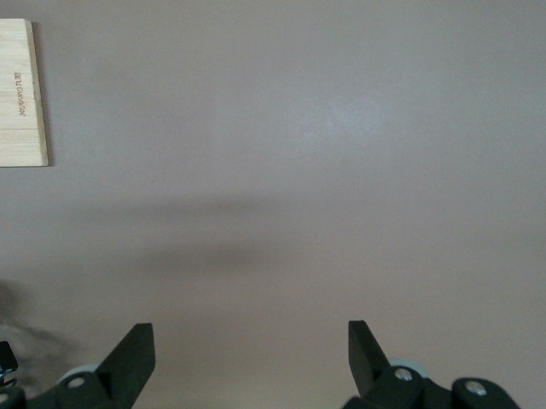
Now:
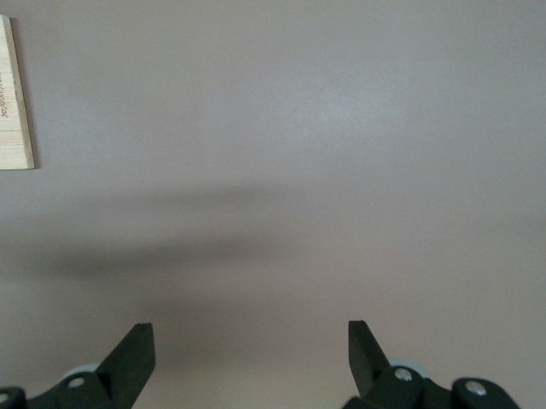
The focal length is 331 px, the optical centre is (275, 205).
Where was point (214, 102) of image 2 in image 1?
[224, 106]
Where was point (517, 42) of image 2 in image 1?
[513, 54]
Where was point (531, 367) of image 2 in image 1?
[528, 370]
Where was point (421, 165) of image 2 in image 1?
[422, 170]
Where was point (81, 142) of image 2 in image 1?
[94, 141]
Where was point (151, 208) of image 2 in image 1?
[160, 206]
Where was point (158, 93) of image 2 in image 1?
[170, 96]
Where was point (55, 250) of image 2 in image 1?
[64, 246]
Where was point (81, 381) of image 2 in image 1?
on the gripper
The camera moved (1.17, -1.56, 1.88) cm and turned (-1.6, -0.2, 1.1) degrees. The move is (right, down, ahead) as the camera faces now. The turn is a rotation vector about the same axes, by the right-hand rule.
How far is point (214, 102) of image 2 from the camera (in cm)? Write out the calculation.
Match in image 1: (224, 106)
Lens distortion: small
Without the rotation = (224, 106) rotated by (1.6, 0.2, -1.1) degrees = (223, 97)
Disparity in x = 223 − 214 = 9 px, too small to triangulate
Depth by eye ≈ 54.5 cm
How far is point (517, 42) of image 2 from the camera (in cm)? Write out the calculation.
Match in image 1: (513, 54)
Lens distortion: small
Without the rotation = (513, 54) rotated by (1.6, 0.2, -1.1) degrees = (515, 38)
Disparity in y = 38 − 42 = -4 px, too small to triangulate
Depth by eye ≈ 51.9 cm
